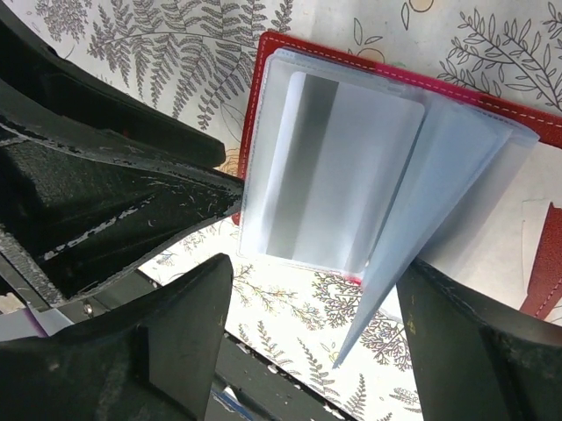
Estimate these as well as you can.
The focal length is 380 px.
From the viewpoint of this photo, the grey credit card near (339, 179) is 16.0 centimeters away.
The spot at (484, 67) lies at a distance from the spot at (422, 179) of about 4.7 centimeters.
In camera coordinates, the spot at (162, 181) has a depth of 14.9 centimeters.
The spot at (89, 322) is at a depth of 8.7 centimeters.
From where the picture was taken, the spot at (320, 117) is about 15.0 centimeters away.
